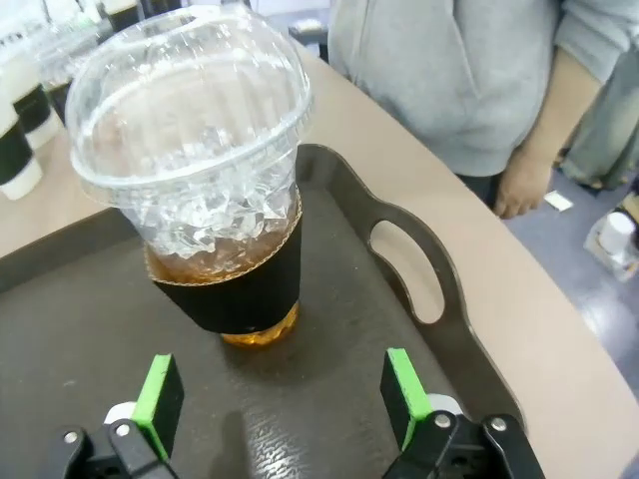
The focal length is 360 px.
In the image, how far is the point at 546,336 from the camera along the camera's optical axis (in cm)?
21.6

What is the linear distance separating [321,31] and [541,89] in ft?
6.567

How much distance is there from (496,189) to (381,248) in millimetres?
344

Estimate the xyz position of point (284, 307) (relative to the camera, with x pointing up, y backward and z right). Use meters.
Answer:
(-0.030, -0.185, -0.019)

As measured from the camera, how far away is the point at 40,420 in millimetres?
182

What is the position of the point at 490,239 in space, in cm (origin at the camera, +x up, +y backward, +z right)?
(0.8, -27.3, 13.9)

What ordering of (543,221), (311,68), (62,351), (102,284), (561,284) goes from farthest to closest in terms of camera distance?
(543,221), (561,284), (311,68), (102,284), (62,351)

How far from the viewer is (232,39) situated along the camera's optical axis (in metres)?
0.100

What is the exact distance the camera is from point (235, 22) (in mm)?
102

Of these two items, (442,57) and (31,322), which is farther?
(442,57)

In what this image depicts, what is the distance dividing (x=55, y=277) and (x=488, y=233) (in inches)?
14.83

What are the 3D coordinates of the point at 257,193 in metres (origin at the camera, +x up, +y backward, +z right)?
(0.019, -0.119, -0.021)

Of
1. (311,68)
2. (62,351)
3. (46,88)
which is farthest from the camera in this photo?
(311,68)

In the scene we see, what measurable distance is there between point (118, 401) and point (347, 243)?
0.200 metres

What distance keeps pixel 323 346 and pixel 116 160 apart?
16.7 centimetres

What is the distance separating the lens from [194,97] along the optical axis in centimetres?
9.7

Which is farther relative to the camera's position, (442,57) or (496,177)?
(496,177)

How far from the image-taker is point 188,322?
234 millimetres

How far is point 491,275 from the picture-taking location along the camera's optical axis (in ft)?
0.823

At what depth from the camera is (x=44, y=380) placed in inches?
7.92

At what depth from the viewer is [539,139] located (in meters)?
0.406

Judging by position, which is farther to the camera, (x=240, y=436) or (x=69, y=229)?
(x=69, y=229)

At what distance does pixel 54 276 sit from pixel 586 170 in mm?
2177
